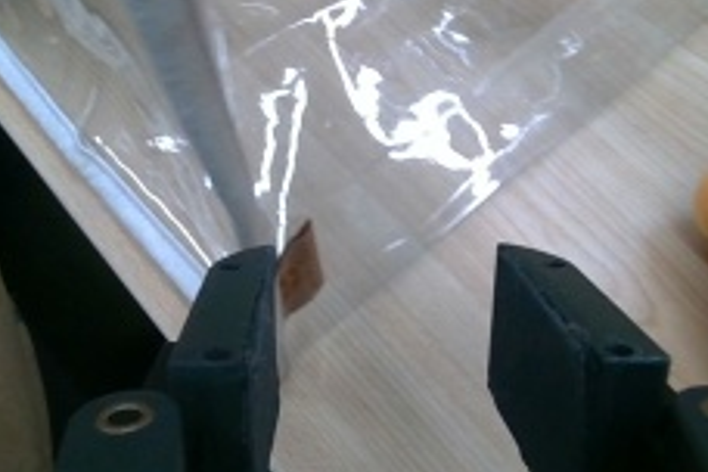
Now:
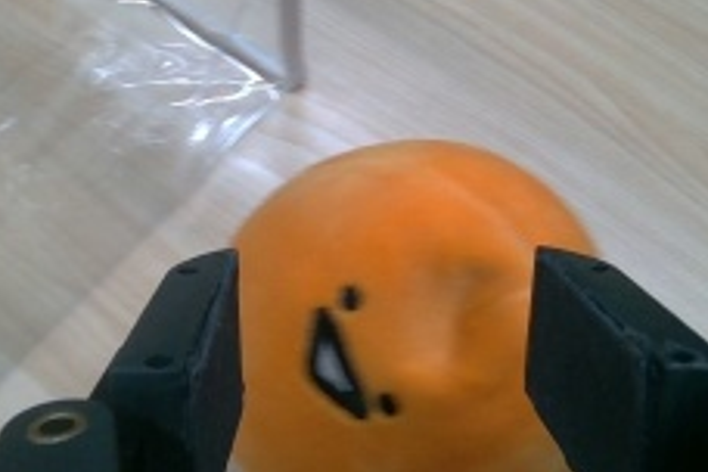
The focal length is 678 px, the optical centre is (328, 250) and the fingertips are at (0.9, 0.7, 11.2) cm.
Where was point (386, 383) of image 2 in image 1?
out of view
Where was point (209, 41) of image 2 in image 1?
out of view
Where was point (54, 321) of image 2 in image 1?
[472, 210]
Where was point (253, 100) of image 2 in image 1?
out of view
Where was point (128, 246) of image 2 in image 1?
[559, 139]
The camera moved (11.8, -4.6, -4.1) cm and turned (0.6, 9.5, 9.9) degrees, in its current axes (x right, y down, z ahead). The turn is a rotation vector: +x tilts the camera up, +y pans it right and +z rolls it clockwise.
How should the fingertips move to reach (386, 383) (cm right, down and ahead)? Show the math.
Match in image 1: out of view, so can't triangulate
Estimated depth ≈ 15.7 cm
Right of the camera = (x − centre x) × depth ÷ focal length = (386 − 328) × 15.7 ÷ 678 = 1.3 cm
Down from the camera = (y − centre y) × depth ÷ focal length = (383 − 250) × 15.7 ÷ 678 = 3.1 cm
Offset = (right, down, depth) − fingertips = (1.3, 3.1, 15.7) − (0.9, 0.7, 11.2) = (0.4, 2.4, 4.5) cm
Between the fingers? no
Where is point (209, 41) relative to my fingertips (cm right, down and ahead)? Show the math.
Match in image 1: out of view, so can't triangulate
Estimated depth ≈ 33.3 cm
Right of the camera = (x − centre x) × depth ÷ focal length = (209 − 328) × 33.3 ÷ 678 = -5.8 cm
Down from the camera = (y − centre y) × depth ÷ focal length = (41 − 250) × 33.3 ÷ 678 = -10.3 cm
Offset = (right, down, depth) − fingertips = (-5.8, -10.3, 33.3) − (0.9, 0.7, 11.2) = (-6.7, -11.0, 22.1) cm
Between the fingers? no
